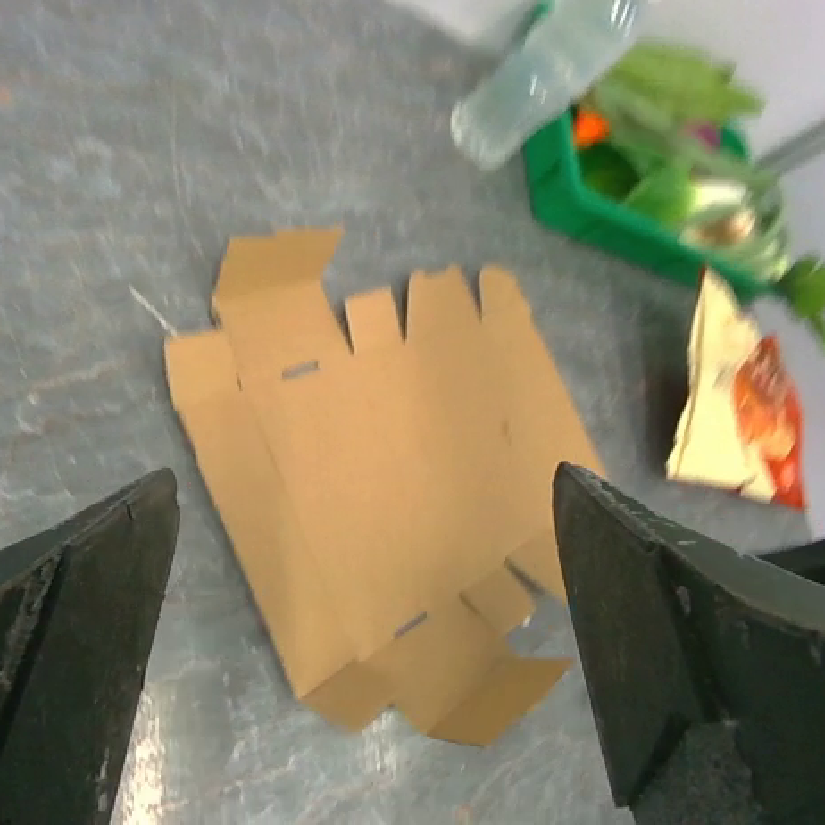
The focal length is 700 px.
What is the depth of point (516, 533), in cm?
51.6
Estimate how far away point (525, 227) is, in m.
0.65
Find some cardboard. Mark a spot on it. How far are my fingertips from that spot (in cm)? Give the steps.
Where the fingertips would meet: pixel (362, 489), depth ≈ 14.9 cm
Cardboard: pixel (375, 463), depth ≈ 46.4 cm
Forward = object depth - fingertip depth = 46.4 - 14.9 = 31.5 cm
Right of the fingertips ≈ 0.4 cm
Down from the fingertips ≈ 2.4 cm
Straight-line distance = √(forward² + right² + down²) = √(31.5² + 0.4² + 2.4²) = 31.6 cm
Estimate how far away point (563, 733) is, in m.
0.48
